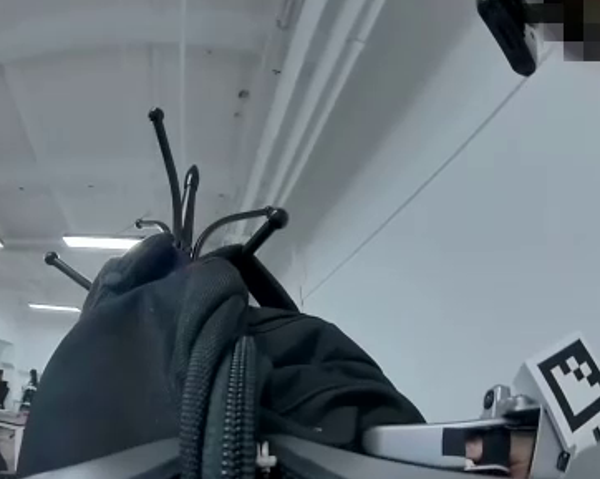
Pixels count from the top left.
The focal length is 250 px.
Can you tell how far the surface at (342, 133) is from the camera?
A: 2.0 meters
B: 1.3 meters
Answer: A
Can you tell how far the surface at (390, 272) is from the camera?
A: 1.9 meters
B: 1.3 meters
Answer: B
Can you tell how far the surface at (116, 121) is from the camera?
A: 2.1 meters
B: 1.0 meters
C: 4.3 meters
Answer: A
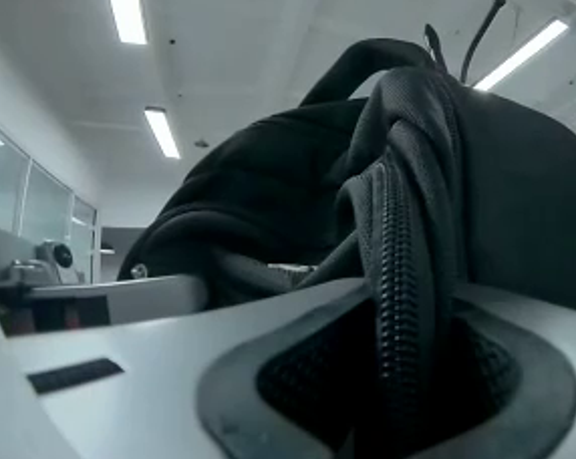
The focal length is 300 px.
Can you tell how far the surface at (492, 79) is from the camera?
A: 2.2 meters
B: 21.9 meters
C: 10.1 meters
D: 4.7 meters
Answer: A
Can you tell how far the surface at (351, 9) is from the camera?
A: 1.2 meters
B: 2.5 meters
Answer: B
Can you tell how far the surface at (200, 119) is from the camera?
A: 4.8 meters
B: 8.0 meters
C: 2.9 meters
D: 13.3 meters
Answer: A
